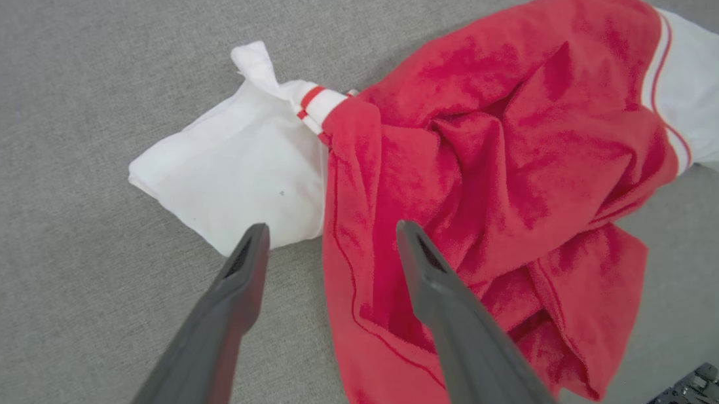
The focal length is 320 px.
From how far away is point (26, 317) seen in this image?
0.17 m

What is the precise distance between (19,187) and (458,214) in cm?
26.9

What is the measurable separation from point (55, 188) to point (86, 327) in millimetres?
87

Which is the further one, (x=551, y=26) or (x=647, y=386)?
(x=647, y=386)

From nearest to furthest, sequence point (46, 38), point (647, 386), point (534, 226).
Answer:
point (534, 226) < point (46, 38) < point (647, 386)

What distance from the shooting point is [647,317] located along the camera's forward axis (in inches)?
9.03

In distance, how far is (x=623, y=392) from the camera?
0.736 ft

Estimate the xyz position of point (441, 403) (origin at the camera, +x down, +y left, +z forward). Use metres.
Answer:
(0.106, -0.043, 0.168)

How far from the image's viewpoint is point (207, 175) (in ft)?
0.57

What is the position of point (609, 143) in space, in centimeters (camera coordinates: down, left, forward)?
(-3.3, -13.8, 18.1)

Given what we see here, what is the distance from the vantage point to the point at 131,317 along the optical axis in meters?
0.17

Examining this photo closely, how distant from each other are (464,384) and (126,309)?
196 mm

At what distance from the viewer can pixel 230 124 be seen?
7.17 inches

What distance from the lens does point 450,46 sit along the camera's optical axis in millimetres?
177

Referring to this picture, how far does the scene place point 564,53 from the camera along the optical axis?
0.19 meters

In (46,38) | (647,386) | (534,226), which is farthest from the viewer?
(647,386)

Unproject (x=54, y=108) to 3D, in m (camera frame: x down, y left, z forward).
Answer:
(-0.061, 0.197, 0.188)

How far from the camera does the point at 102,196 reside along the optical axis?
18.2cm

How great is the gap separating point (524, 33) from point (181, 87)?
208 mm

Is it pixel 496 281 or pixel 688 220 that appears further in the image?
pixel 688 220

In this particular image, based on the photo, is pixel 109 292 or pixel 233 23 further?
pixel 233 23

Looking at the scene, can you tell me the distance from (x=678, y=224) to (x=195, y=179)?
32.9 centimetres
